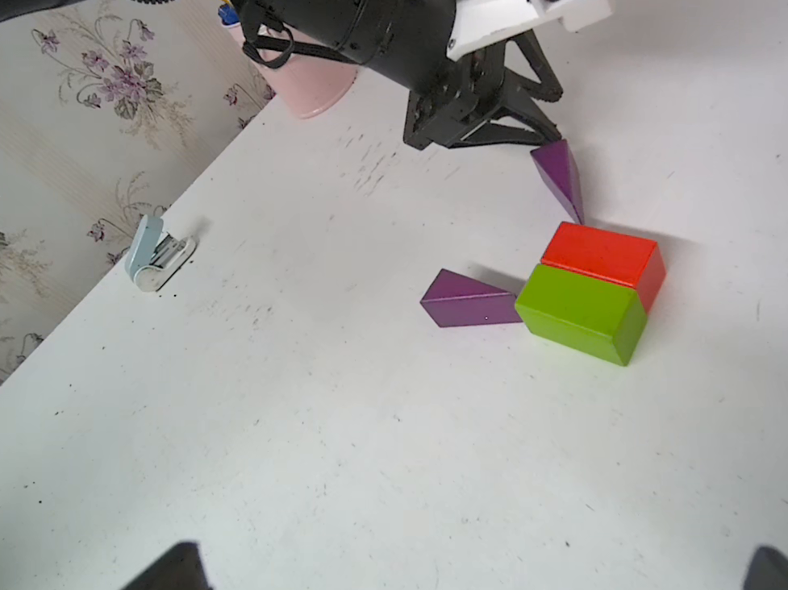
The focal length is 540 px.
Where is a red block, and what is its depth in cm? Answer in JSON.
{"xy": [624, 259], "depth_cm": 28.7}
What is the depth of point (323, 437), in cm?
34.8
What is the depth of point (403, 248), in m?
0.417
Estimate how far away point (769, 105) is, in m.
0.342
